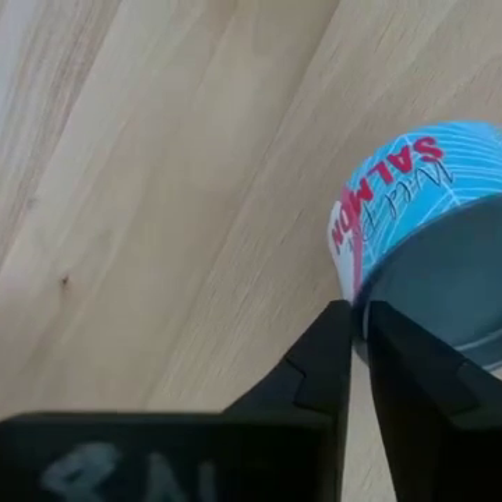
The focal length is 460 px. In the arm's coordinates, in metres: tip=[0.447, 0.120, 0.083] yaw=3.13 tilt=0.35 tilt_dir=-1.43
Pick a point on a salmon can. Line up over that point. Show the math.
Salmon can: pixel (472, 240)
Where the gripper would land: (351, 291)
Offset right in the picture ≈ 0.028 m
Offset up in the picture ≈ 0.021 m
Picture right, in the arm's axes = (cos(yaw), sin(yaw)) = (cos(3.13), sin(3.13)) = (-1.000, 0.012)
Picture up, in the arm's axes = (-sin(yaw), cos(yaw)) = (-0.012, -1.000)
Move = offset right * picture right + offset up * picture up = 0.028 * (-1.000, 0.012) + 0.021 * (-0.012, -1.000) = (-0.028, -0.021) m
New position = tip + move = (0.447, 0.120) + (-0.028, -0.021) = (0.419, 0.099) m
Length of the move = sqrt((-0.028)^2 + (-0.021)^2) = 0.035 m
Already lined up (within 0.02 m)? 0.035 >= 0.02, so no
